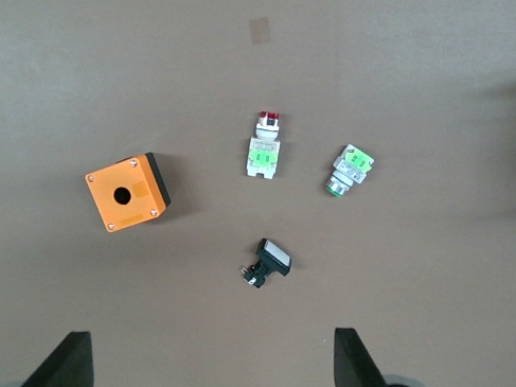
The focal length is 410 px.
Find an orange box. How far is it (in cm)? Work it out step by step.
Pixel: (128, 190)
Edges: (96, 205), (162, 179)
Size in the image = sqrt((162 - 96)^2 + (205 - 179)^2) = 71 px
Actual size ≈ 8.7 cm
Depth = focal length * actual size / size in the image = 410 * 8.7 / 71 = 50.2 cm
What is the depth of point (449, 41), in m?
0.497
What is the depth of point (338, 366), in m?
0.144
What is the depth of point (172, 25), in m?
0.512
